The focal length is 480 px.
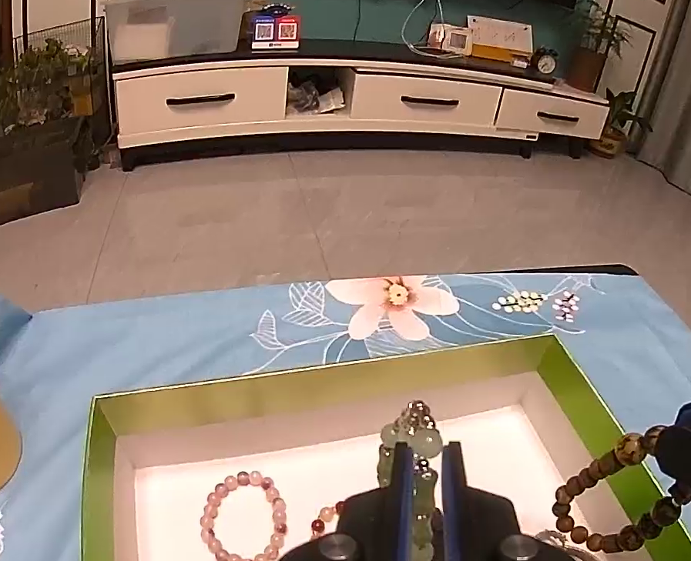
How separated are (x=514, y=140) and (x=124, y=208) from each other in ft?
5.14

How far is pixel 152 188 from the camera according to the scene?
1.48m

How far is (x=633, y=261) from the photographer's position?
1.38 metres

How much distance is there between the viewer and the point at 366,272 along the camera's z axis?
1.20 m

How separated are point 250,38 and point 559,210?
4.218 feet

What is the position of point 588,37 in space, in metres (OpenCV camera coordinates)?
(1.095, -1.215, 1.839)

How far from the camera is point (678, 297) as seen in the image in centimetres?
123.2

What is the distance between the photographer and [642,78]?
2.06 meters

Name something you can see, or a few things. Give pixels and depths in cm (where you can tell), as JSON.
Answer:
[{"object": "green box", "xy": [587, 421], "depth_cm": 24.1}, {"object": "brown bead bracelet", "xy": [610, 532]}]

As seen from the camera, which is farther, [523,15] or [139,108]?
[523,15]

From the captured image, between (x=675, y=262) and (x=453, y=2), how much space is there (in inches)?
54.29

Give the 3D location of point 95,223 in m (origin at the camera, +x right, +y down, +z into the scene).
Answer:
(-0.770, -0.190, 1.304)

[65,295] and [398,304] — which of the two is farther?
[65,295]

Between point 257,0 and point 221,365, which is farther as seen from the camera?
point 257,0

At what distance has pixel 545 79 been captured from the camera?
1.75 meters

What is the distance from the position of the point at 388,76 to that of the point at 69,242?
1.19 m

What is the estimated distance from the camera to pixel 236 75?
1.46 m

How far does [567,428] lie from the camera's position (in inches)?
10.23
